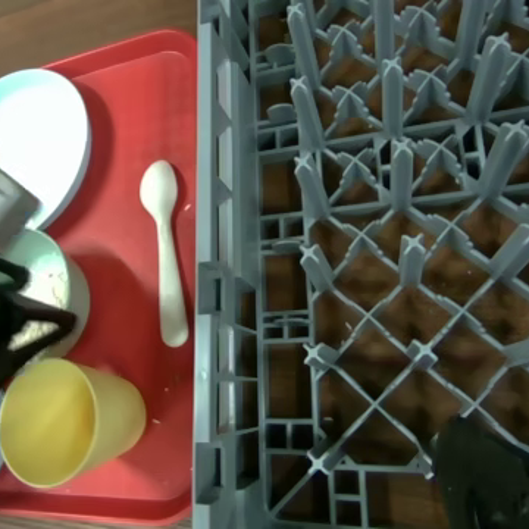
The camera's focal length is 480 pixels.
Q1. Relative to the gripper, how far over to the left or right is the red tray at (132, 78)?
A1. left 7.4 cm

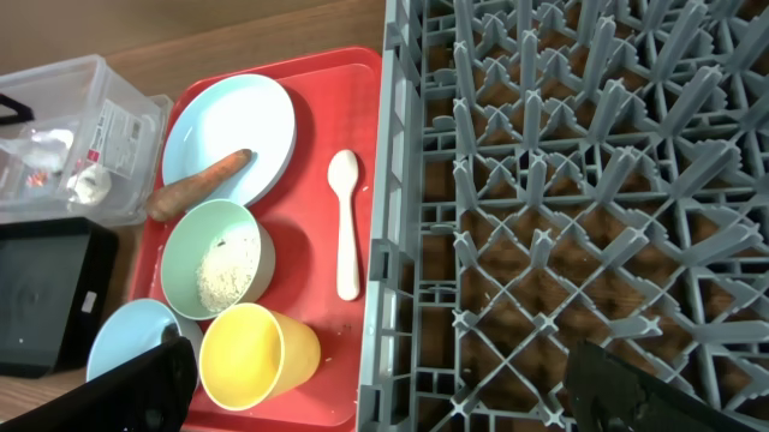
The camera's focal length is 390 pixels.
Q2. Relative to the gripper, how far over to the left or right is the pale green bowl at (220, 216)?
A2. left 16.9 cm

